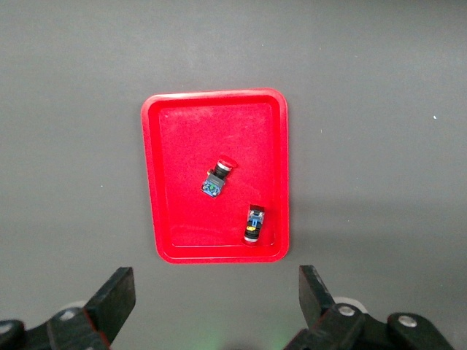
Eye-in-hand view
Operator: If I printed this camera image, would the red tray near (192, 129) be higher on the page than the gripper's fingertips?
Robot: yes
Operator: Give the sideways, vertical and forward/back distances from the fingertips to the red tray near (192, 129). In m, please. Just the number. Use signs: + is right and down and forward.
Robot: -0.074, -0.122, 0.394
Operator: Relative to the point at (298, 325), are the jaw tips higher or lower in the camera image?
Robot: higher
